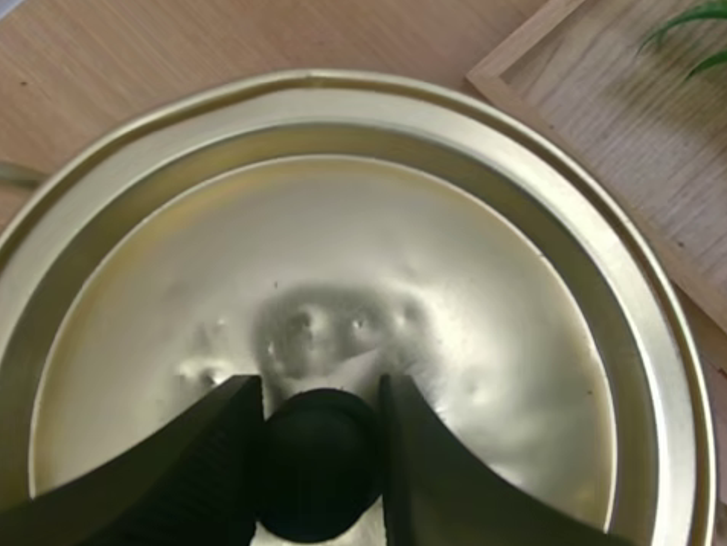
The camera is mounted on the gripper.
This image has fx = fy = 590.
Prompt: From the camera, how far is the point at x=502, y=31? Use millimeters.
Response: 216 mm

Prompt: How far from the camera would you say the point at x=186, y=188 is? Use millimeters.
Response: 137 mm

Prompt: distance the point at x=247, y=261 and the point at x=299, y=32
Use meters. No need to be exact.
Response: 0.12 m

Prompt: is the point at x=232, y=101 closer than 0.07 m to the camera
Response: No

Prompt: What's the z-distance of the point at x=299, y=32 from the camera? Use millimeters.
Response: 220 mm

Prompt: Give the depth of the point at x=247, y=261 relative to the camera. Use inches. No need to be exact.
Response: 5 in

